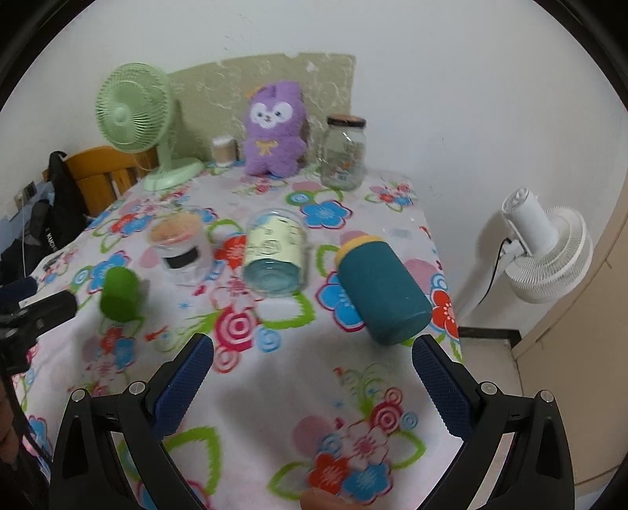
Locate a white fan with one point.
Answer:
(550, 251)

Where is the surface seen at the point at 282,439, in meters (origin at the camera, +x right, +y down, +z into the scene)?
(-0.025, 0.140, 0.159)

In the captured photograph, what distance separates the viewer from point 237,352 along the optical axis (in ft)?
0.705

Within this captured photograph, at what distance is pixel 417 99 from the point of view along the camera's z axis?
411 millimetres

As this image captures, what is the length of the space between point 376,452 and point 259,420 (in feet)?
0.334

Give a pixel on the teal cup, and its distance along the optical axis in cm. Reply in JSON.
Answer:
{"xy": [383, 290], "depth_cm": 21.3}

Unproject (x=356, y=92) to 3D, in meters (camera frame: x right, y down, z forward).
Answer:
(0.099, -0.392, 0.430)

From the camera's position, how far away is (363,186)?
1.557 feet

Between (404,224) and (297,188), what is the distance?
217 mm

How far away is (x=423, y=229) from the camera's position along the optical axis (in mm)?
374

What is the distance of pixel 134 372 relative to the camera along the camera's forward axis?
0.183 metres

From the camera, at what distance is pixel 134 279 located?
0.234 m

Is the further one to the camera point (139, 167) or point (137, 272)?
point (139, 167)

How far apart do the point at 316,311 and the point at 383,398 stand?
11.4 cm

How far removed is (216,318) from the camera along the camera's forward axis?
24.1 centimetres

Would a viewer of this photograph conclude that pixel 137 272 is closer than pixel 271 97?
Yes

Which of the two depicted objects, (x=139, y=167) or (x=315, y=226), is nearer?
(x=315, y=226)

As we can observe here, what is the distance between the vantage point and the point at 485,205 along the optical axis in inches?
21.41

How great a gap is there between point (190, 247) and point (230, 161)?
0.412 metres
